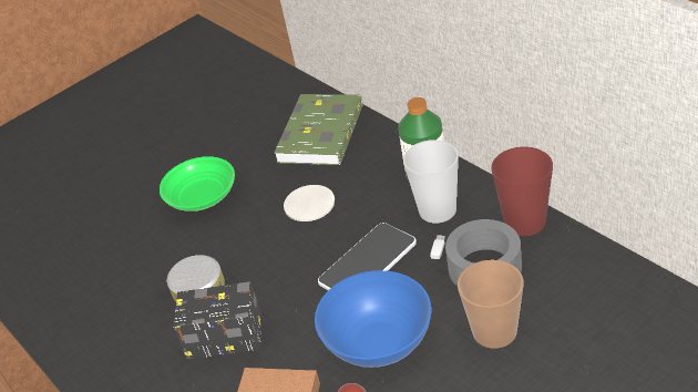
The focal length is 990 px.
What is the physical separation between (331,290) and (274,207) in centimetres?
29.1

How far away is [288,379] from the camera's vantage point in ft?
4.378

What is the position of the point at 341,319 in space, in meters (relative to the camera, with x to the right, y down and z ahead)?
(-0.010, 0.177, 1.415)

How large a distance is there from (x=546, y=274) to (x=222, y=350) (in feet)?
1.587

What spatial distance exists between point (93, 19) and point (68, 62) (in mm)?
103

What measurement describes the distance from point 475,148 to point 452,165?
573 mm

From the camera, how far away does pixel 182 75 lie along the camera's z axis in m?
2.004

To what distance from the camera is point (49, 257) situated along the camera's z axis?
1.650m

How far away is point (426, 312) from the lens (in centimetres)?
137.0

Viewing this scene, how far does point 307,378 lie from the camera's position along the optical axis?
1.331 meters

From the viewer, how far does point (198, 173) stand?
1.736 metres

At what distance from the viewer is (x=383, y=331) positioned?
1407mm

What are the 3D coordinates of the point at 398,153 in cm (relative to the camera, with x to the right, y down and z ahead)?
(8.4, -7.3, 170.7)

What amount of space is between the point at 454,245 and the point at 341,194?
27.0cm

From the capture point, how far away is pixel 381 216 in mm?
1594

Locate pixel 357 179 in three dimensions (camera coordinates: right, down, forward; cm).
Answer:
(1.4, -2.7, 167.2)

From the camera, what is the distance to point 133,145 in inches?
72.89

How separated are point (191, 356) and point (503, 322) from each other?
0.452 metres
